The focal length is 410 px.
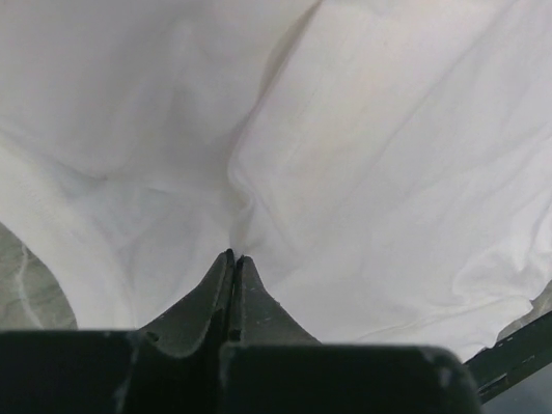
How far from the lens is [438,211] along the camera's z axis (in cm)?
25.1

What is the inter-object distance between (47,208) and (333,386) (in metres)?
0.158

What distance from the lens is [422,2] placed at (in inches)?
6.57

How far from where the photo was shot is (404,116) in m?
0.196

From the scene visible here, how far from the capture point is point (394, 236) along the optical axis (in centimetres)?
25.0

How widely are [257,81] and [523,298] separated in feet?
1.016

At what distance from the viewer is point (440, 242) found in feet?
0.883

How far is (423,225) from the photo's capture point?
0.254 meters

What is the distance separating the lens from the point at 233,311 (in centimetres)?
9.2

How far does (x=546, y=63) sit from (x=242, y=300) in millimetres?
210

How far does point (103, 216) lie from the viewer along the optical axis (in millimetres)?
166

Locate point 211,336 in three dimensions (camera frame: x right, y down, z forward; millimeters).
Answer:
(-12, 24, 75)

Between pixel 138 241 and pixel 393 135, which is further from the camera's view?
pixel 393 135

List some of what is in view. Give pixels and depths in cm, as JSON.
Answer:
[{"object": "white t-shirt", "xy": [359, 120], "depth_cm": 18.6}]

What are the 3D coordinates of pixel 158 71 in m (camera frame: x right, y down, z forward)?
(-0.041, -0.047, 0.140)

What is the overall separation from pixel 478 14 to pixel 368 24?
5.6 centimetres

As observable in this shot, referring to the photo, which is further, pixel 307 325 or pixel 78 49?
pixel 307 325

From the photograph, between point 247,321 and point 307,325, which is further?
point 307,325
